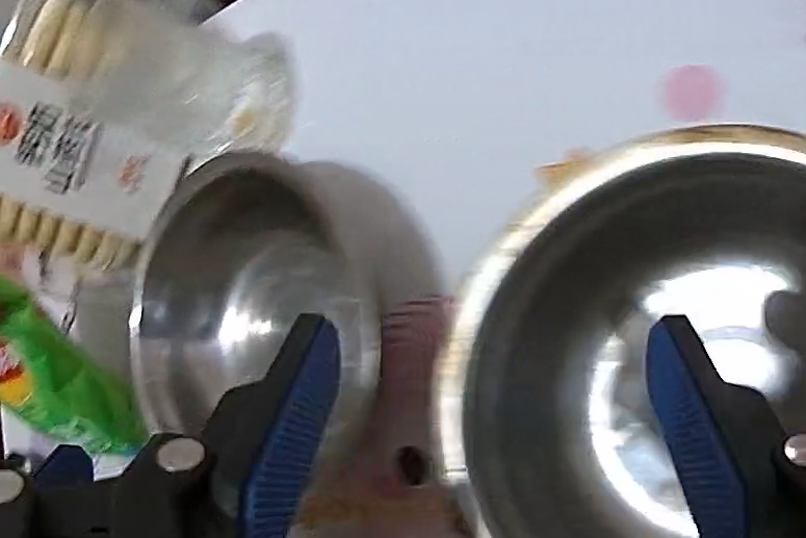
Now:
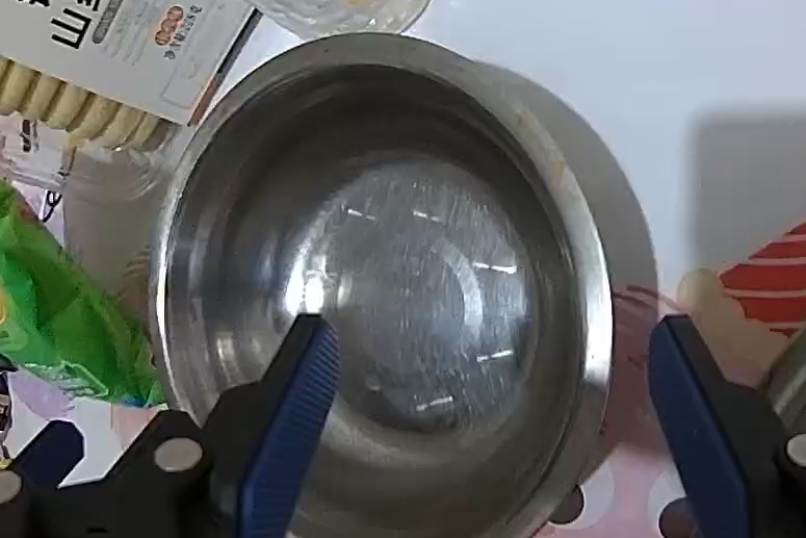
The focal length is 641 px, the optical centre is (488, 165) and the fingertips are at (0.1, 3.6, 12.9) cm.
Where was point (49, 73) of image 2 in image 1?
[49, 213]
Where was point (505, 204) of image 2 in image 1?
[337, 257]
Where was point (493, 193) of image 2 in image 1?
[331, 247]
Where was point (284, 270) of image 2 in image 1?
[219, 328]
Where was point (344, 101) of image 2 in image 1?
[237, 201]
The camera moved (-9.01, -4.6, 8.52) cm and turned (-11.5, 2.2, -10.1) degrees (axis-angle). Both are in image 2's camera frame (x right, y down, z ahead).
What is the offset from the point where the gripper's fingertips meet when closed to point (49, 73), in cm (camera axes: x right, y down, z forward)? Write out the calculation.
Same point in image 1: (49, 213)
Lens distortion: too large to triangulate
Estimated depth ≈ 23.2 cm
Right of the camera ≈ -19.4 cm
Down from the camera ≈ -4.1 cm
From the fingertips = (right, down, depth) - fingertips = (-19.4, -4.1, 23.2) - (0.1, 3.6, 12.9) = (-19.5, -7.7, 10.3) cm
Between the fingers? no
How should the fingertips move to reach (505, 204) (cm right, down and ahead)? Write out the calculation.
Same point in image 1: (337, 257)
Lens distortion: small
Without the rotation = (337, 257) rotated by (11.5, -2.2, 10.1) degrees = (309, 98)
Shift in x = 309 - 505 = -196 px
Pixels from centre = 309 - 488 = -179 px
Depth = (focal length * move right - pixels from centre * move ahead) / shift = (641 * (-9.01) - (-179) * 8.52) / (-196) = (-5775.41 - (-1525.08)) / (-196) = -4250.33 / (-196) = 21.7 cm
Right of the camera = (x - centre x) * depth / focal length = (505 - 488) * 21.7 / 641 = 0.6 cm
Down from the camera = (y - centre y) * depth / focal length = (204 - 165) * 21.7 / 641 = 1.3 cm
From the fingertips = (right, down, depth) - fingertips = (0.6, 1.3, 21.7) - (0.1, 3.6, 12.9) = (0.5, -2.3, 8.8) cm
Between the fingers? no
